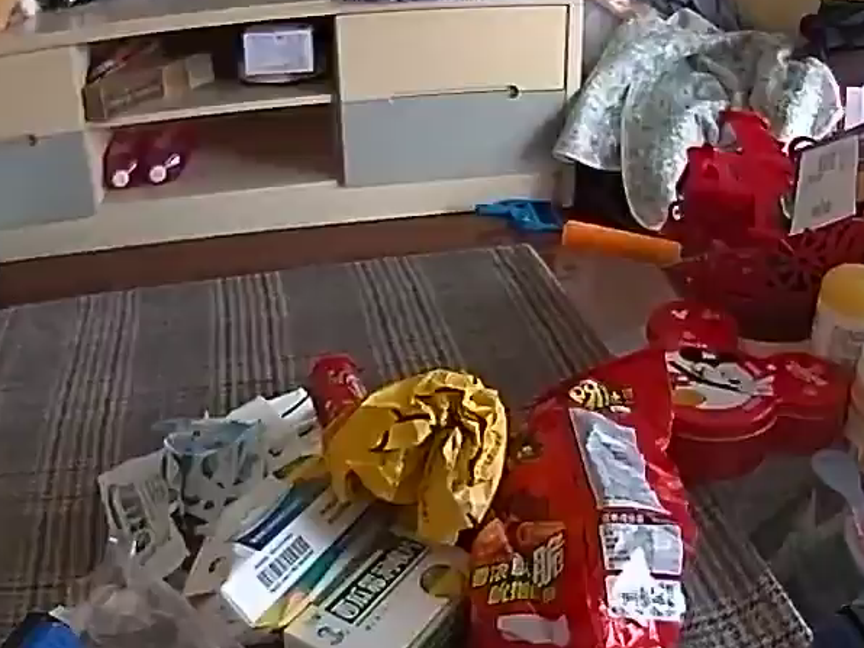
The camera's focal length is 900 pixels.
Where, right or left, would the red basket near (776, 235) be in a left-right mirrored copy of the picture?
Left.

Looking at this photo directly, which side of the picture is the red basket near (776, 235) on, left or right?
Right.

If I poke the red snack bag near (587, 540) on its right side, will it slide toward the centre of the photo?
Yes.

